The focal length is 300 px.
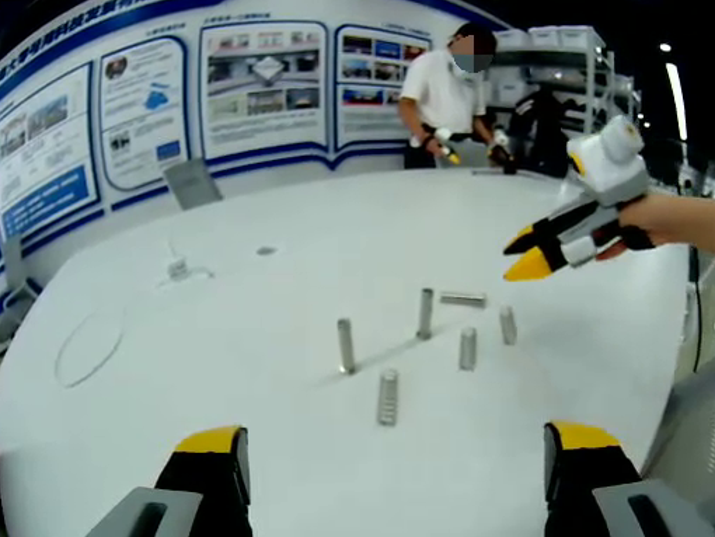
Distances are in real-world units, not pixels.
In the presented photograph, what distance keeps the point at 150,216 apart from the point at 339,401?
7.261ft

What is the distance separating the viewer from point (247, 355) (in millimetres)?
298

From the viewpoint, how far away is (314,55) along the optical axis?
72.39 inches

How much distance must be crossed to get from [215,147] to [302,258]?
183.5 cm

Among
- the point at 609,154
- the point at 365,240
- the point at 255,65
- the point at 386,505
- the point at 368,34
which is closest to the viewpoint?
the point at 386,505

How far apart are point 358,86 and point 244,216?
192.9cm

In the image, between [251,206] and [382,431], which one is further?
[251,206]

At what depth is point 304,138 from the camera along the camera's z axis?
213.2 cm

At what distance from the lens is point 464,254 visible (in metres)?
0.49

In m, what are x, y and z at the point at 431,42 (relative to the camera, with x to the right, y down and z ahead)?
(0.615, -2.172, 2.170)

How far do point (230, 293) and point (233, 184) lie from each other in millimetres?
1890

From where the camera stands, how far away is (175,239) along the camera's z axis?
26.27 inches

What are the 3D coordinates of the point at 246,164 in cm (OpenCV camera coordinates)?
(-83.6, -77.0, 200.6)

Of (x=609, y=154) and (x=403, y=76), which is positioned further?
(x=403, y=76)

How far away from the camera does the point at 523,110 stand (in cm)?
182.7

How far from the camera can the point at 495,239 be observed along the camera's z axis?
1.828 feet

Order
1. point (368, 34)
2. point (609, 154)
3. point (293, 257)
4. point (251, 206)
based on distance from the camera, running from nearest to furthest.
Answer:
1. point (609, 154)
2. point (293, 257)
3. point (251, 206)
4. point (368, 34)

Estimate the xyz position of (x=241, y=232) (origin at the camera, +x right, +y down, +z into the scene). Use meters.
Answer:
(-0.271, -0.087, 0.656)

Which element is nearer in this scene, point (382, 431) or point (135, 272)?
point (382, 431)

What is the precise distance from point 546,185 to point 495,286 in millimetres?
1134

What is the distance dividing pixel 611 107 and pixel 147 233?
3801 millimetres

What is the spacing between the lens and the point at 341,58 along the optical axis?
1.94 m

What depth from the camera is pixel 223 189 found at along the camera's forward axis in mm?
2004
